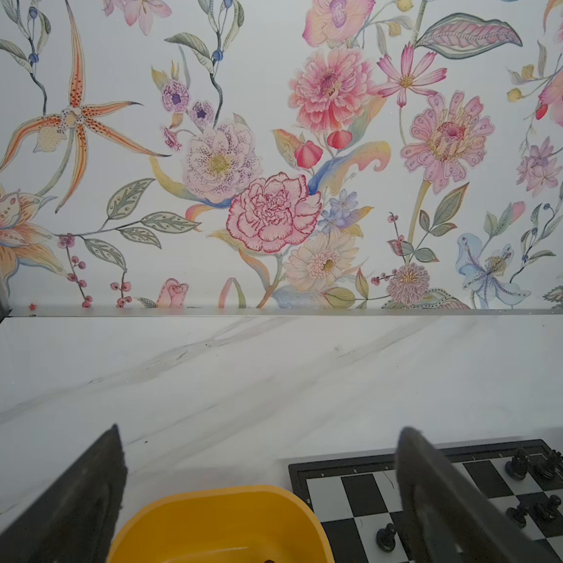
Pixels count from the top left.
- Tell me whether the jaws would still fall short of the yellow tray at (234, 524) once pushed 18 cm along their axis.
- No.
- The black pawn at (388, 533), left of the hand or right of it?
- Should be right.
- what sideways move puts the gripper in line with the yellow tray?
- From here, 2.1 cm left.
